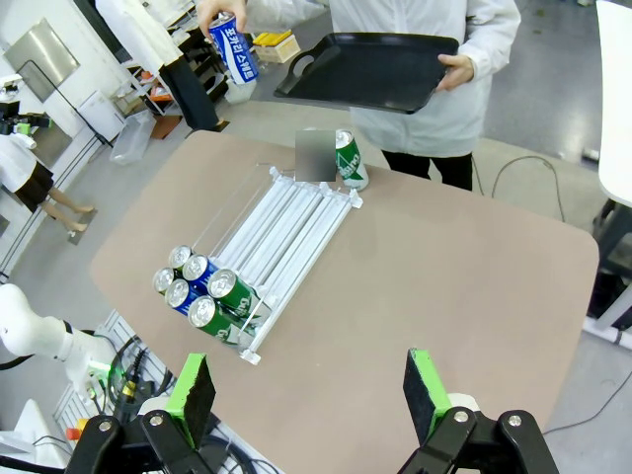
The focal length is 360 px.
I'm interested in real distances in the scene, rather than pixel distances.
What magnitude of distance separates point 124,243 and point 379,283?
752 mm

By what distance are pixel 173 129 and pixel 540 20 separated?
3512 millimetres

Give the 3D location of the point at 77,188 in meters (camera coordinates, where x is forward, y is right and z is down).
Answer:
(3.417, -2.707, -0.650)

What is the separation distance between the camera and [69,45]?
115.85 inches

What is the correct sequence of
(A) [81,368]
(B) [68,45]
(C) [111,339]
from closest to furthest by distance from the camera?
(A) [81,368] → (C) [111,339] → (B) [68,45]

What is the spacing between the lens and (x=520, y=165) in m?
1.645

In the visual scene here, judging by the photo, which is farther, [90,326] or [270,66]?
[270,66]

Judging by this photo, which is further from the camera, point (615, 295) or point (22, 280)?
point (22, 280)

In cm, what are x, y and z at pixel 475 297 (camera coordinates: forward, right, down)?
(53.8, 25.6, 8.4)

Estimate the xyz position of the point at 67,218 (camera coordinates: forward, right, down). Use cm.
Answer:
(272.6, -226.6, -24.4)

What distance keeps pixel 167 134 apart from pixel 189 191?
2.503m

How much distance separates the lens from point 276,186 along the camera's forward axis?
0.819 metres

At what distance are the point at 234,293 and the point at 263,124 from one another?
2.278 meters

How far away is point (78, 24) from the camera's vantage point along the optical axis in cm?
290.5

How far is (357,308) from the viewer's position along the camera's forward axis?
1.977ft

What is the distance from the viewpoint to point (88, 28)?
3.022 metres

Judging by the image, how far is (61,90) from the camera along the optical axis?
309.6cm

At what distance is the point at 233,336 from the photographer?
0.579 meters

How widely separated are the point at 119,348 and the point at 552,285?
42.95 inches

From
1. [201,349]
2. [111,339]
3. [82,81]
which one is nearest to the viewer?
[201,349]

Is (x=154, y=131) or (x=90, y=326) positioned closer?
(x=90, y=326)

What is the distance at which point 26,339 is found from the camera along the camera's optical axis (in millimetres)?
617
